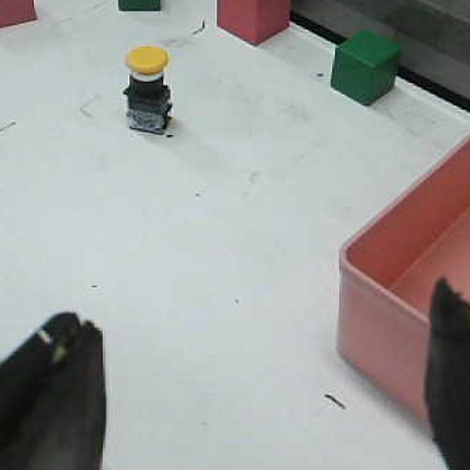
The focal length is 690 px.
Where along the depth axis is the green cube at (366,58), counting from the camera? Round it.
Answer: About 27 inches from the camera.
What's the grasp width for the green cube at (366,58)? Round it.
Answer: 3 inches
